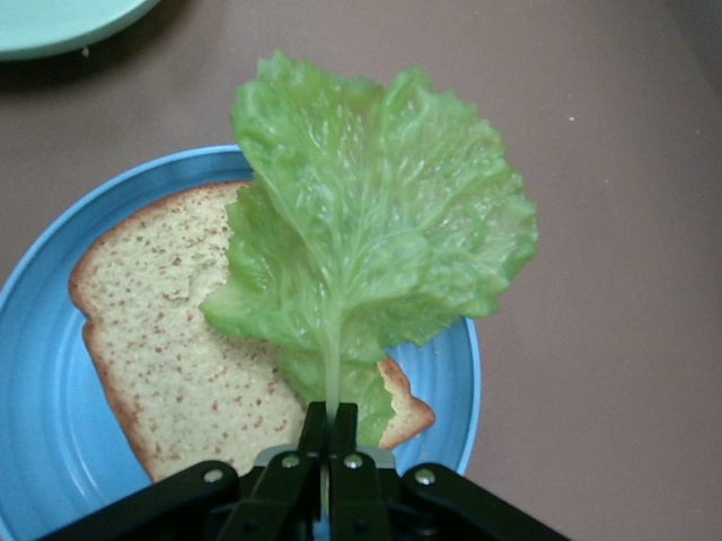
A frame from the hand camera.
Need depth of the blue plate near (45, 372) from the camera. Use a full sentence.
Looking through the camera, the blue plate near (45, 372) is about 17.3 centimeters away.
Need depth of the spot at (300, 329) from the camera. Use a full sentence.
Looking through the camera, the spot at (300, 329) is about 14.4 centimeters away.
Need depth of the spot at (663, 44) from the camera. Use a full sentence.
Looking through the camera, the spot at (663, 44) is about 29.4 centimeters away.
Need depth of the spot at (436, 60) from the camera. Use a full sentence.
Looking through the camera, the spot at (436, 60) is about 25.7 centimeters away.
